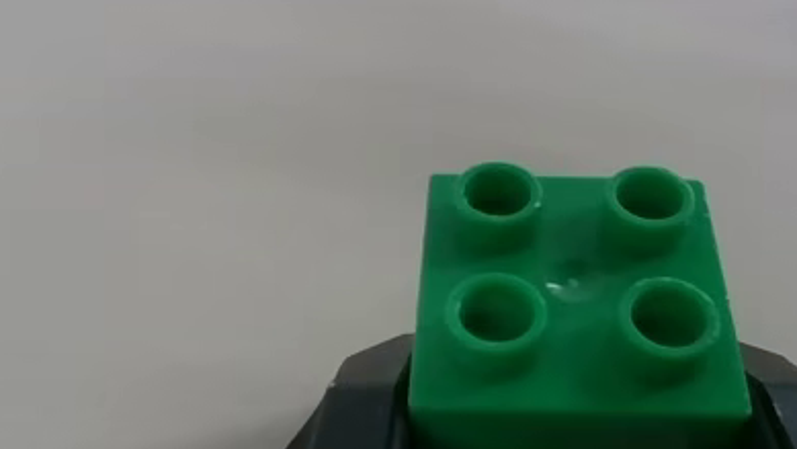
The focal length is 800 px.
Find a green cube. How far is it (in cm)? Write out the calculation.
Position in the image: (578, 353)
Opposite edges: (411, 362), (743, 371)
Size in the image = √((743 − 411)² + (371 − 362)²) = 332 px
Physical size ≈ 3.1 cm
Distance from the camera = focal length × physical size / size in the image = 800 × 3.1 / 332 = 7.5 cm
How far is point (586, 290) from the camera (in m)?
0.080
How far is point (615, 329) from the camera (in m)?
0.077
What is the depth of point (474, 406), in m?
0.071
